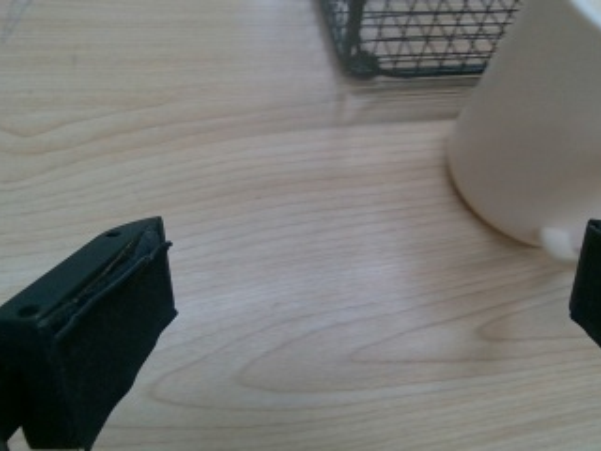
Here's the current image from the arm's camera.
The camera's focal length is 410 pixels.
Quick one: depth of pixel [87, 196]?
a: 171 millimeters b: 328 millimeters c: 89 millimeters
a: 171 millimeters
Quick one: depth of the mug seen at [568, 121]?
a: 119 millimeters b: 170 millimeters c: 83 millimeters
a: 119 millimeters
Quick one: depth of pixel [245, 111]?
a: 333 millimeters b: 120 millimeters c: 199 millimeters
c: 199 millimeters
